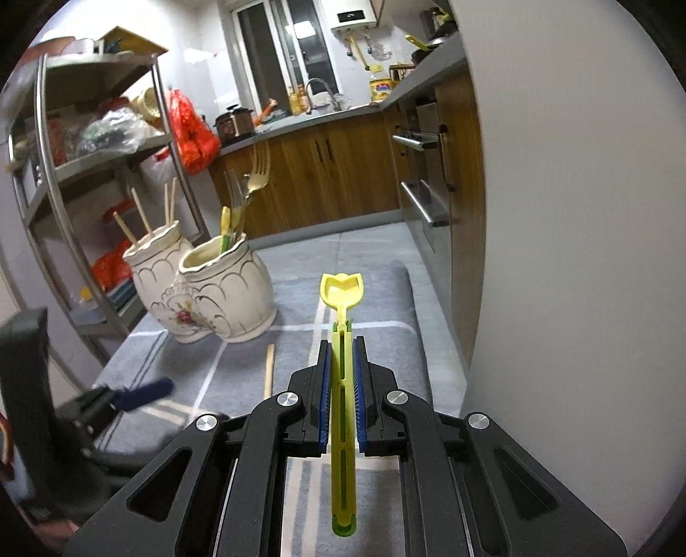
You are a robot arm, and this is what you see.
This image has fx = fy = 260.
Query: At which pixel can you see the white ceramic twin holder, and how far away, in cm?
Result: column 206, row 291, 22.4 centimetres
Query: Pixel column 142, row 169 from pixel column 444, row 281, distance (cm)?
Result: around 130.3 centimetres
Query: What's the camera's distance to the white wall located at column 558, row 214 (cm)?
Result: around 8.2 centimetres
Query: Where in the image can you see the grey striped cloth?
Result: column 386, row 309
